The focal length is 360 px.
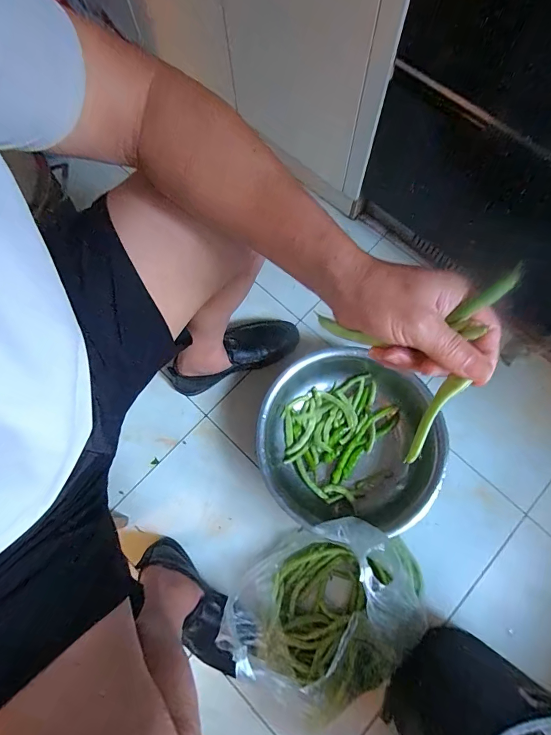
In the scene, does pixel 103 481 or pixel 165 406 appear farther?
pixel 165 406

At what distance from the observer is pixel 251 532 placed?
71.3 centimetres

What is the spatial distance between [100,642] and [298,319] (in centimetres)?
65.2

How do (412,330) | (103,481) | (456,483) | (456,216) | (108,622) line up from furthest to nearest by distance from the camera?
(456,483) > (456,216) > (103,481) > (108,622) > (412,330)

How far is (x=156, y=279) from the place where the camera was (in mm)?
410

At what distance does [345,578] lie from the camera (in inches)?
26.98

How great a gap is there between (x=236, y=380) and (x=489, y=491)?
547mm

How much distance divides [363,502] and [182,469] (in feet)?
1.229

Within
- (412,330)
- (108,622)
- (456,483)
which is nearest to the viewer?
(412,330)

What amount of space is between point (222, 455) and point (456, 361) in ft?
1.921

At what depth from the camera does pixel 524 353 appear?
78.7 centimetres

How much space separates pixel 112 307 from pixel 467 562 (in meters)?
0.753

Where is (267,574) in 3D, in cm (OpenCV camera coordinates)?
(-1.5, 38.3, 66.9)

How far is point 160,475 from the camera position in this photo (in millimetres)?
754

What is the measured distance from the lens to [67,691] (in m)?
0.325

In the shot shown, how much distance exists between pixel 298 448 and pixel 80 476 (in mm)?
424

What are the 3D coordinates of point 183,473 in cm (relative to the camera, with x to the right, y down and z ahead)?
(-19.2, 22.2, 75.9)

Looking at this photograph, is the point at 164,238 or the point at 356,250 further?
the point at 164,238

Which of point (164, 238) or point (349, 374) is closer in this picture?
point (164, 238)

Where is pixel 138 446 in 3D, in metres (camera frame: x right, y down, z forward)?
(-0.288, 0.166, 0.762)

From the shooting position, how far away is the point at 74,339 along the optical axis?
1.059 feet

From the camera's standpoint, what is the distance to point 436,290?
0.270 meters

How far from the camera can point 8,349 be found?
268mm
